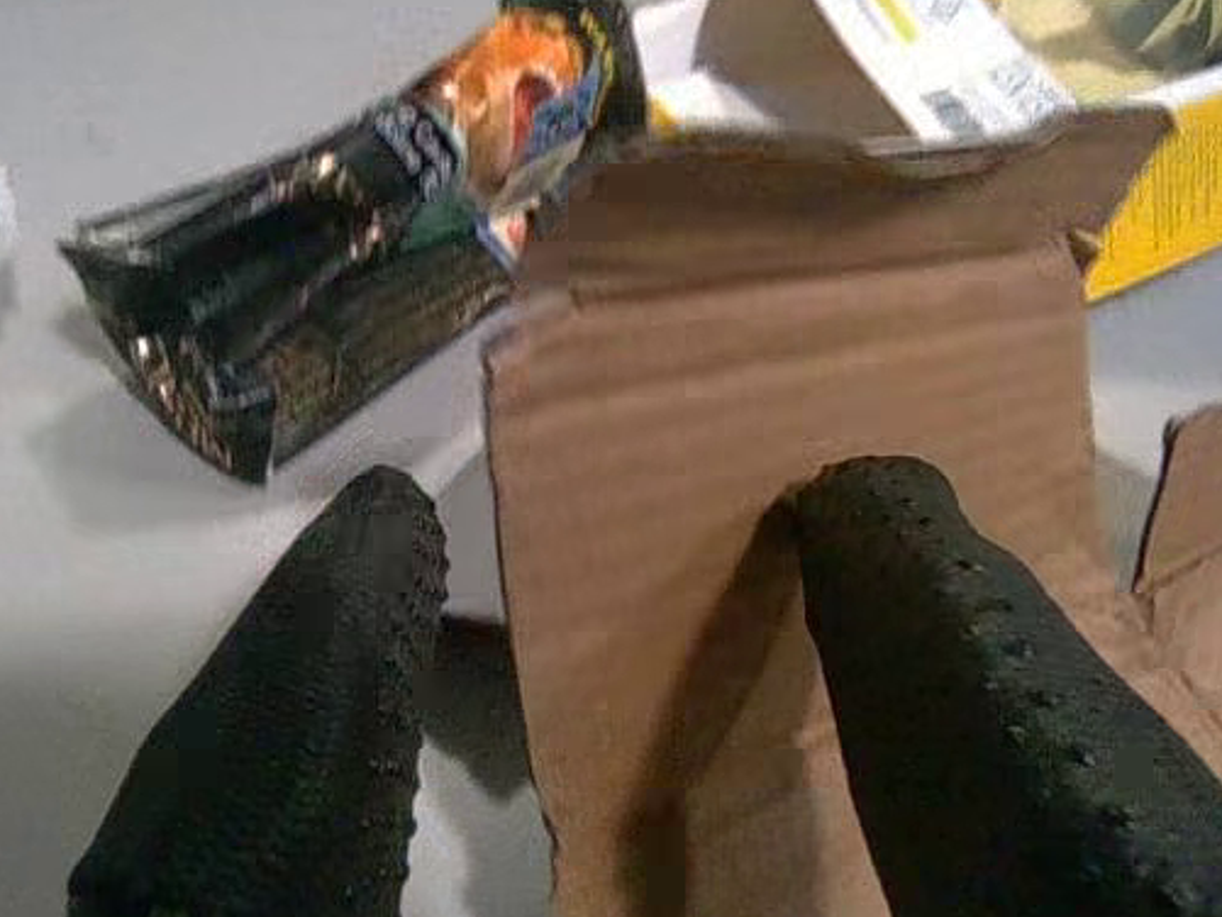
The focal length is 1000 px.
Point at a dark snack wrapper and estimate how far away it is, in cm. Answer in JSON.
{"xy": [271, 291], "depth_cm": 14.7}
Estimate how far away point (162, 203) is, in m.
0.14
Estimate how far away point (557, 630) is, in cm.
9.8
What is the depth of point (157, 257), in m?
0.14
